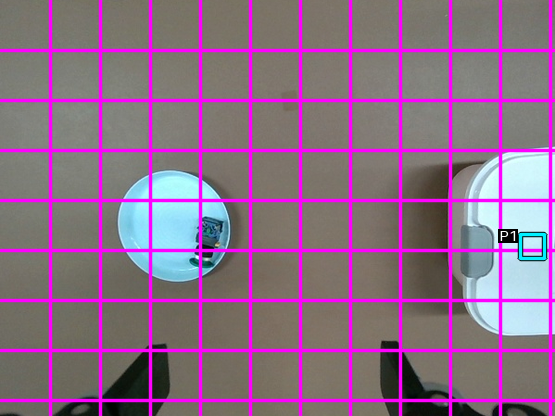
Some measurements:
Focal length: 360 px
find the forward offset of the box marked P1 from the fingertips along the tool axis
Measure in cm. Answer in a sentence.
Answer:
Ignoring sideways offset, the box marked P1 is ahead of the fingertips along the tool axis by 27.2 cm.
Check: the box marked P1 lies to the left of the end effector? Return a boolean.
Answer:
False
